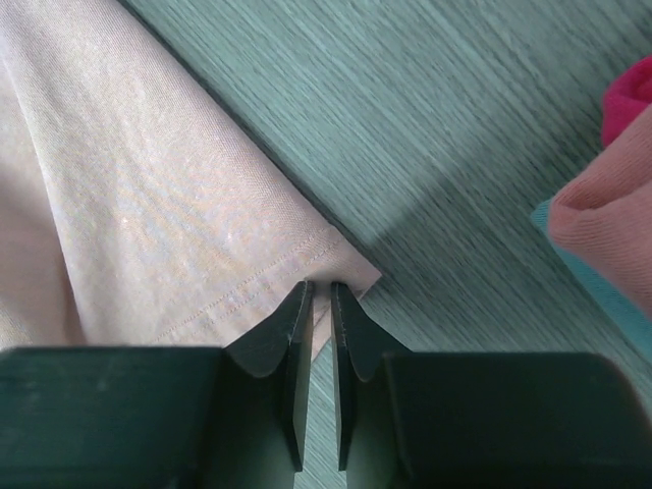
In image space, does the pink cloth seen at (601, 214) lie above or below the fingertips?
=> above
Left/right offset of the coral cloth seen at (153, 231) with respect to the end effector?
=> 69 mm to the left
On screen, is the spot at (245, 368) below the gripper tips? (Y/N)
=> Y
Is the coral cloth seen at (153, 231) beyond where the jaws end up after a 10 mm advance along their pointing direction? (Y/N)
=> Y
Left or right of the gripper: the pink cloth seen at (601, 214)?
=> right
